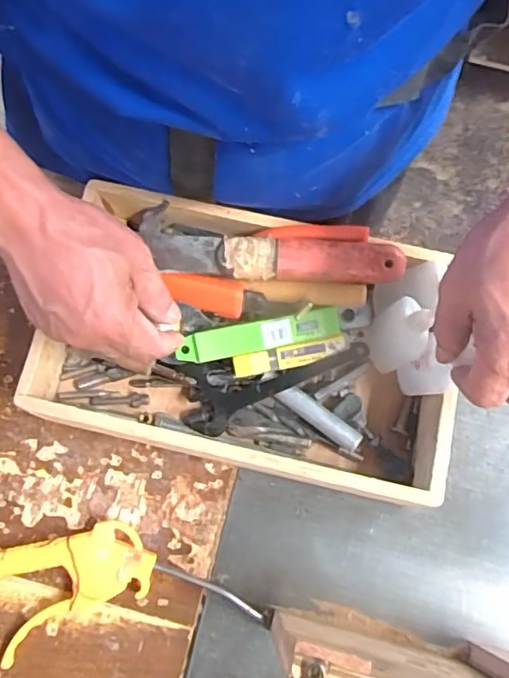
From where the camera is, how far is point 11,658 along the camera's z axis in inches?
16.49

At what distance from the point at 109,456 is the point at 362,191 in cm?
30.7

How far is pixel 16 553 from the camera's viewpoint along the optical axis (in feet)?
1.402

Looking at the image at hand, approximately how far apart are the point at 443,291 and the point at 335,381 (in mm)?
138

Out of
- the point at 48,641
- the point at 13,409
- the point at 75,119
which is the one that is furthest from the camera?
the point at 13,409

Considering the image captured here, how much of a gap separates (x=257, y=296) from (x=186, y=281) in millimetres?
58

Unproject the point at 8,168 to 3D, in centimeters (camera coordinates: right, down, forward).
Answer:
(-14.1, -9.8, 31.6)

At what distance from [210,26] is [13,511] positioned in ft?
1.296

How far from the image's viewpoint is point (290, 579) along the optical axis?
0.450 metres

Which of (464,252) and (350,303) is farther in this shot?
(350,303)

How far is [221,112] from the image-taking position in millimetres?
294

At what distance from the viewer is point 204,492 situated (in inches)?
18.30

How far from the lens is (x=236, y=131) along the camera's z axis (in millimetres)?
307

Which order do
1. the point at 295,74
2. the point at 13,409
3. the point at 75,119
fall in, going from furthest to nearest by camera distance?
the point at 13,409, the point at 75,119, the point at 295,74

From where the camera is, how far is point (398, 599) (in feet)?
1.474

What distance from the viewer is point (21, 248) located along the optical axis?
32.9 cm

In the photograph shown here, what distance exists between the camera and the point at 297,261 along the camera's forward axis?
0.433 meters

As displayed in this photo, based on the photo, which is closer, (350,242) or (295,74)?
(295,74)

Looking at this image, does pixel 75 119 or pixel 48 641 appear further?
pixel 48 641

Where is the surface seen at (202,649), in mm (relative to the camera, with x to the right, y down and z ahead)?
(-40, 240, 432)

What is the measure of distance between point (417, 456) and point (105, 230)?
0.956 feet

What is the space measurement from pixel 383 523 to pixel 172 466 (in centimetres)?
18.1

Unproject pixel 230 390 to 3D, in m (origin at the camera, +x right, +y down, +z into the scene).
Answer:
(-0.020, 0.043, 0.473)
